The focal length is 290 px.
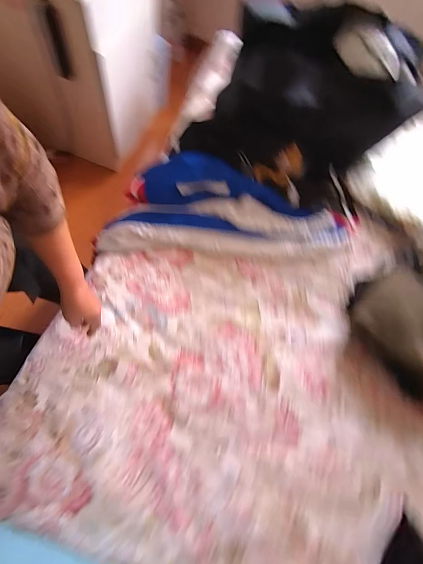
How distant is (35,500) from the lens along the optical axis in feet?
1.97

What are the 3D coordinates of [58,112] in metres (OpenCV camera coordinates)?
(-0.629, -0.697, 1.067)

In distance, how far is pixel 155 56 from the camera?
1.17 meters

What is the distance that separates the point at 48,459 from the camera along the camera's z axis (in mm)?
618

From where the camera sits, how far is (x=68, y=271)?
17.14 inches

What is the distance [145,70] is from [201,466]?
1.37m

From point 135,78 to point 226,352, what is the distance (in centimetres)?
106.6

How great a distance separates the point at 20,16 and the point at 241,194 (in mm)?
843

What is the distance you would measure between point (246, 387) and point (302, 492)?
22.7 centimetres

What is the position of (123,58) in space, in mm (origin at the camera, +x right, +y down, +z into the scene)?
(-304, -771, 901)

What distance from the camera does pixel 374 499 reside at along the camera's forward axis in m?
0.73

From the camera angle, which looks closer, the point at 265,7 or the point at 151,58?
the point at 265,7

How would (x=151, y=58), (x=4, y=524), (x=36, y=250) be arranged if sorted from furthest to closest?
1. (x=151, y=58)
2. (x=4, y=524)
3. (x=36, y=250)

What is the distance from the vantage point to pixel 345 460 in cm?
74.0

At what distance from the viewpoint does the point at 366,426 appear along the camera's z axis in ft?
2.49

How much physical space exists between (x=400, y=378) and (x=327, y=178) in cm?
54.4

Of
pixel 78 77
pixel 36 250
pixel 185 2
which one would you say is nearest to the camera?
pixel 36 250

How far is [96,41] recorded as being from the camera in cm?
78.8

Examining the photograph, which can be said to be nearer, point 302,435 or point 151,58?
point 302,435

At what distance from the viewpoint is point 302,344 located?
800 millimetres

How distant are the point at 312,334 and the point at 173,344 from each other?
35.8 centimetres

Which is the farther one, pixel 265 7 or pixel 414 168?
pixel 414 168

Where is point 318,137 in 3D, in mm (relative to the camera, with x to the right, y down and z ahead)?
(292, -408, 816)
